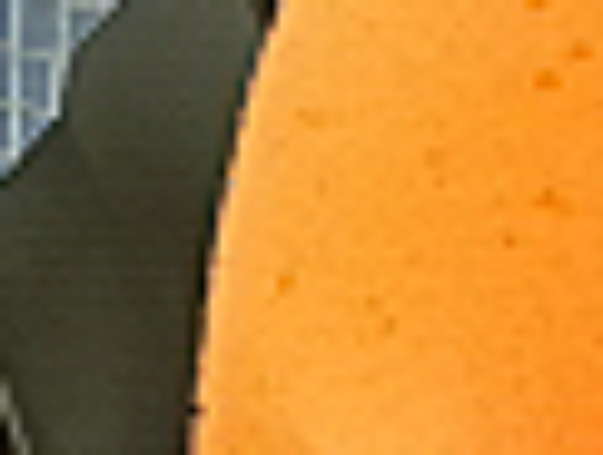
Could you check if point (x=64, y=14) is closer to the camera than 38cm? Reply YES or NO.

NO

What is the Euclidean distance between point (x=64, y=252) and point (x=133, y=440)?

11.3cm

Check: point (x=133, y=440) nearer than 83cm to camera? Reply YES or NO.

YES

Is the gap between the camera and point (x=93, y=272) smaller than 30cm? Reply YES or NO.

NO

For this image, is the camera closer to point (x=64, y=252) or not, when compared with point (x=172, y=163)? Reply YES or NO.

NO

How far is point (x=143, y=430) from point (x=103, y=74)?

19.4cm

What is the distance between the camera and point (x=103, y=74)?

43.7cm

